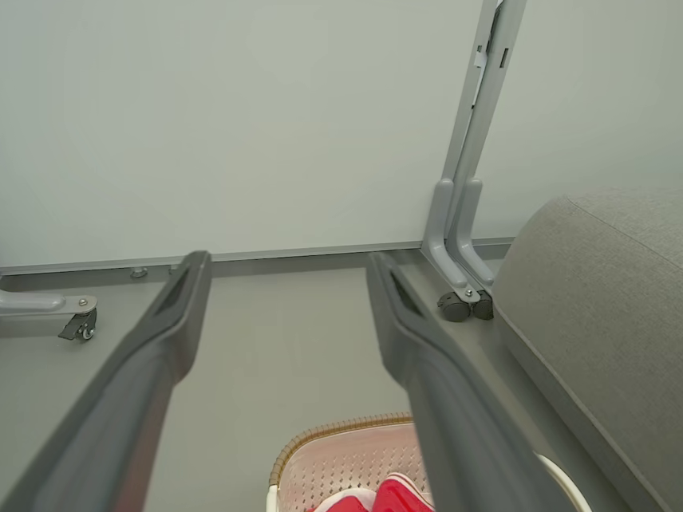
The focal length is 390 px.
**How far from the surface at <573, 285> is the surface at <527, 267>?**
90 mm

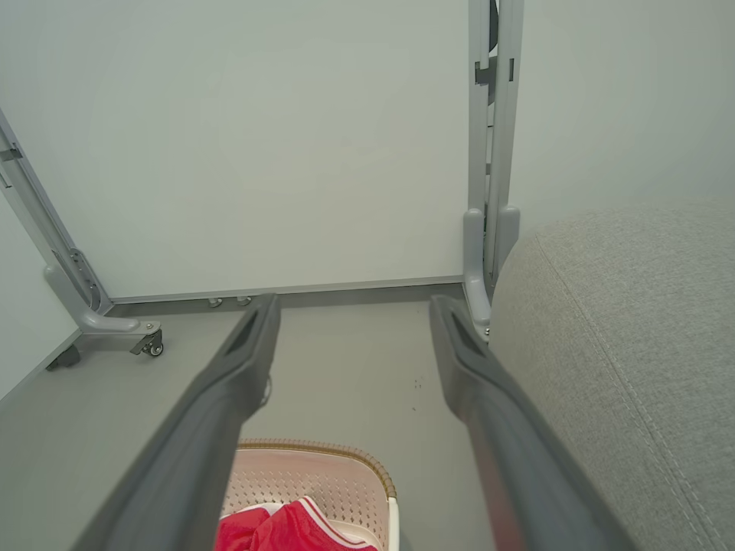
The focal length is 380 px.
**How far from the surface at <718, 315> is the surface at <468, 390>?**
310 mm

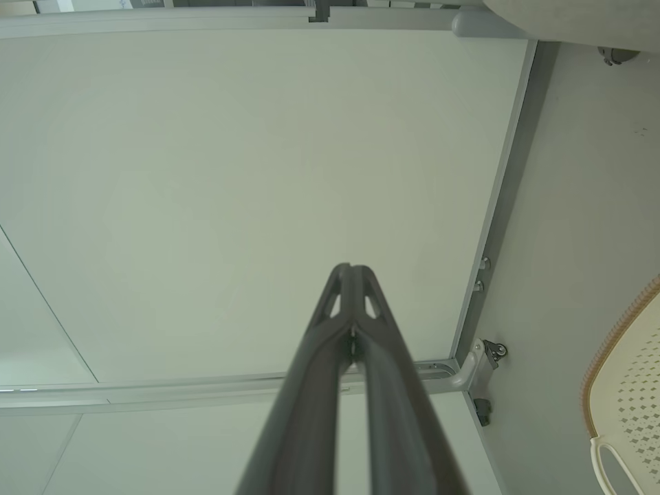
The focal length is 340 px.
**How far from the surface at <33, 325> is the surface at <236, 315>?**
568 mm

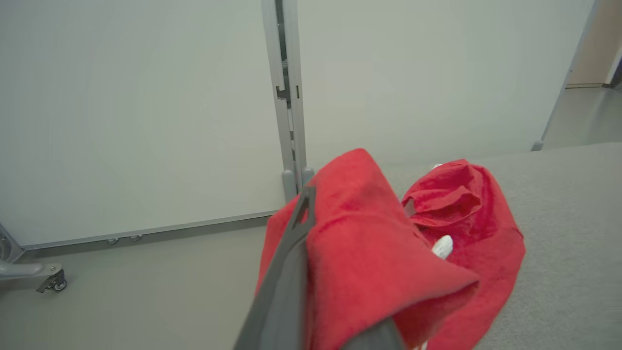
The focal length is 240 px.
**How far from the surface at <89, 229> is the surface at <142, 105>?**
494 mm

